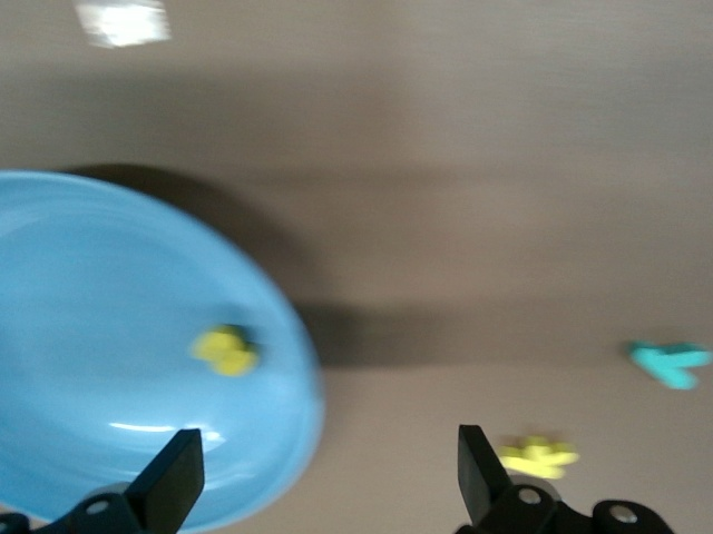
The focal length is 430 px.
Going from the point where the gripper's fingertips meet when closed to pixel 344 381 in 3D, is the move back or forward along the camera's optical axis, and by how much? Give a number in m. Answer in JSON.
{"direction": "forward", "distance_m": 0.055}

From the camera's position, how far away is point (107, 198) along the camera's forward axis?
16.4 cm

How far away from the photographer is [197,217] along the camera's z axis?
0.598ft

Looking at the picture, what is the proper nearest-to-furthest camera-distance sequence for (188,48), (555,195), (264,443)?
(188,48), (555,195), (264,443)

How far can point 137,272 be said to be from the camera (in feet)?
0.618

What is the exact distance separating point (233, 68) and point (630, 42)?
0.144 metres

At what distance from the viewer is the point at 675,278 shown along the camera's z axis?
0.194 metres

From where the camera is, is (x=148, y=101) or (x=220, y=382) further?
(x=220, y=382)

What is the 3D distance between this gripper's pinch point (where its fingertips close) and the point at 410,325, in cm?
6.5

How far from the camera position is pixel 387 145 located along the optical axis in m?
0.170

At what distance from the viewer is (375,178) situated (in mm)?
175

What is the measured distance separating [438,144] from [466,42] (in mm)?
36

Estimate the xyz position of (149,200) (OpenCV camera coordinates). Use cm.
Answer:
(-7.6, -2.6, 15.4)

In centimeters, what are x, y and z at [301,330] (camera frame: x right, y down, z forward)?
(-2.8, 2.8, 20.6)

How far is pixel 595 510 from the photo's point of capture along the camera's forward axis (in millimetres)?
100

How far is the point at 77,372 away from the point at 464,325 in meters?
0.191

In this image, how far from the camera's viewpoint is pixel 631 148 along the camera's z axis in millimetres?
170

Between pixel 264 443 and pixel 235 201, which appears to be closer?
pixel 235 201

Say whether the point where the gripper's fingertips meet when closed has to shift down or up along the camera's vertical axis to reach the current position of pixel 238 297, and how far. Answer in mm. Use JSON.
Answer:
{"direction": "up", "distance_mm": 51}

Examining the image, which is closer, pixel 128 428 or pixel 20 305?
pixel 20 305

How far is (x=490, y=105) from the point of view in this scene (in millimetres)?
163

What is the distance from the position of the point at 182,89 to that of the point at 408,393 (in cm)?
17.1

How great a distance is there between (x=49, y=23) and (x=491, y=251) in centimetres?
18.9

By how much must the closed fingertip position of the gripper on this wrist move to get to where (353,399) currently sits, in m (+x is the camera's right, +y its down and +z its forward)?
(0.007, 0.004, 0.060)

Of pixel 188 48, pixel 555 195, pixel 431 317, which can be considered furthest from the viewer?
pixel 431 317

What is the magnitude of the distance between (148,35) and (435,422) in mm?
216

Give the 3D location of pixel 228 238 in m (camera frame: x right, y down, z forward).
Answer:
(-0.057, -0.014, 0.187)
